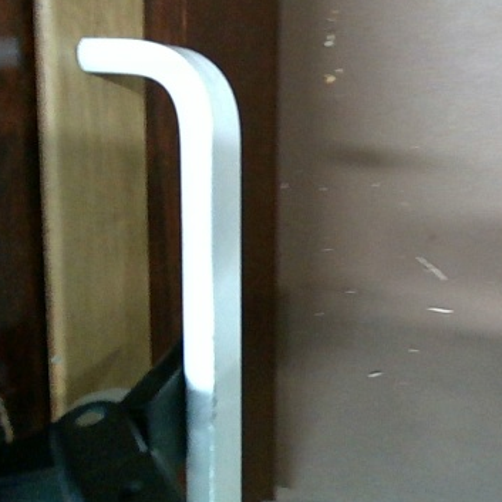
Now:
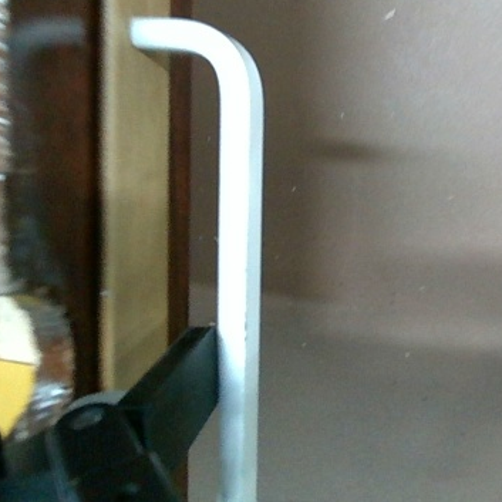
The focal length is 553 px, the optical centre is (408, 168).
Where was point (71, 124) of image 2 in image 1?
moved
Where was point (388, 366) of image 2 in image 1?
out of view
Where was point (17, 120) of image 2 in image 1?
moved
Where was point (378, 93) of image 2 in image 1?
out of view
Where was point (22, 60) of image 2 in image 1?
moved
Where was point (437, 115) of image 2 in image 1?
out of view
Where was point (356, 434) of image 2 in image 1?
out of view
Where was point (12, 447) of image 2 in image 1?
on the gripper
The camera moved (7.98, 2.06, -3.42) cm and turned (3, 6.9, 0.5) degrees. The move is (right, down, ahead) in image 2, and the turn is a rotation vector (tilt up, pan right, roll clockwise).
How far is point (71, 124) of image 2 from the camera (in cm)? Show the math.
Match in image 1: it moved, so can't triangulate
Depth ≈ 12.6 cm
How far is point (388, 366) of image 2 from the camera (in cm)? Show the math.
Match in image 1: out of view, so can't triangulate
Depth ≈ 28.8 cm
